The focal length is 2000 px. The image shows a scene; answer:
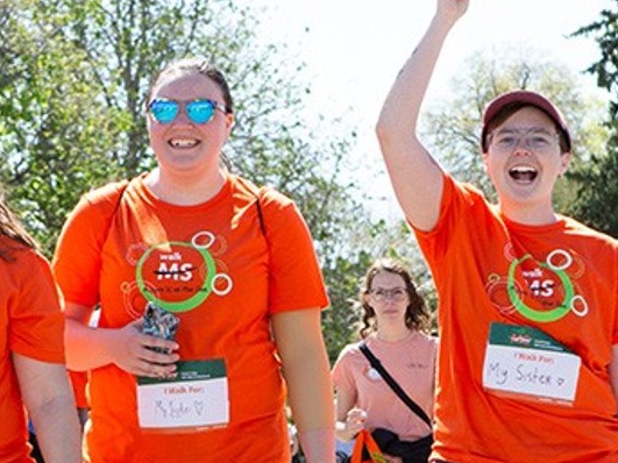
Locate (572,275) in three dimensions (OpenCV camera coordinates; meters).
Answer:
(0.77, 0.13, 5.88)

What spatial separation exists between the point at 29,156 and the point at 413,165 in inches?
1287

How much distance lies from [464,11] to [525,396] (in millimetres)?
1106

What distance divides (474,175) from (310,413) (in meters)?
49.2

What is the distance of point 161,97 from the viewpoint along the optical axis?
5670mm

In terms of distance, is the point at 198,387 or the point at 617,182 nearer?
the point at 198,387

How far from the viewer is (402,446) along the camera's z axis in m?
9.80

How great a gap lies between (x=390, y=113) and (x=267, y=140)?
3719 cm

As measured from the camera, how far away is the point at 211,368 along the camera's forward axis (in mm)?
5489

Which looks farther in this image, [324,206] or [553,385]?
[324,206]

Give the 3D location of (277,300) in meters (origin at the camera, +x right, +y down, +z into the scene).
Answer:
(-0.09, 0.20, 5.64)

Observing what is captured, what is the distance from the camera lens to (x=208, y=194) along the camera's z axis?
18.6 feet

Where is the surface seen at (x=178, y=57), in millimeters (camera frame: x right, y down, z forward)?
(-2697, -3601, 41413)

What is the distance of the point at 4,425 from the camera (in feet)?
16.7

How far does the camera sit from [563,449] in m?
5.77

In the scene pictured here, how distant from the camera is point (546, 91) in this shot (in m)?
58.2

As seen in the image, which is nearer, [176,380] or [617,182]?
[176,380]

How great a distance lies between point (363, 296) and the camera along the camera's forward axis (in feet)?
33.7

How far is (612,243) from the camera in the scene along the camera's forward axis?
6.05 m

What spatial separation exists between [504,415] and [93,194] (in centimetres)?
134

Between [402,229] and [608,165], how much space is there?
17.3 ft
